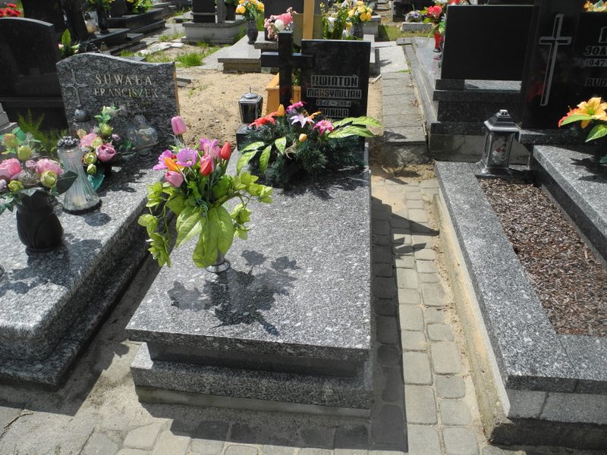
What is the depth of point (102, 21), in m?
6.625
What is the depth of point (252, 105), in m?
3.148
